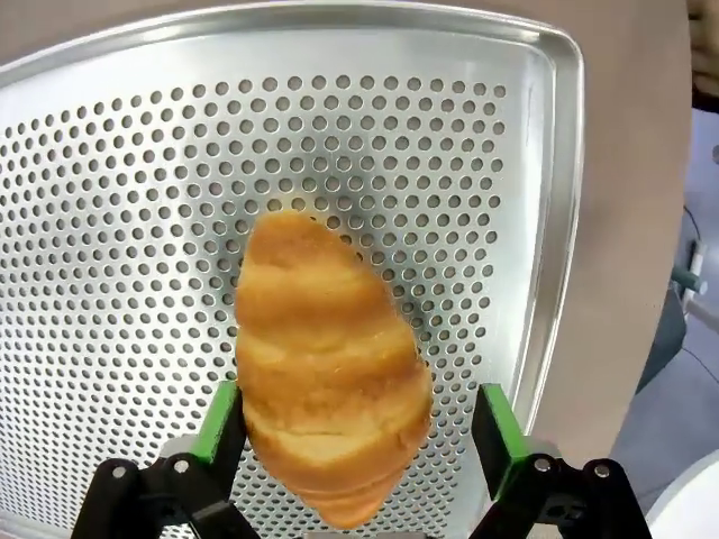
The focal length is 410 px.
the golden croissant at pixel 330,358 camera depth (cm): 11.4
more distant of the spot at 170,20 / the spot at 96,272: spot at 96,272
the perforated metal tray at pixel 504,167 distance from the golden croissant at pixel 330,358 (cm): 9.4
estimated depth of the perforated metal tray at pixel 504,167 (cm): 14.2
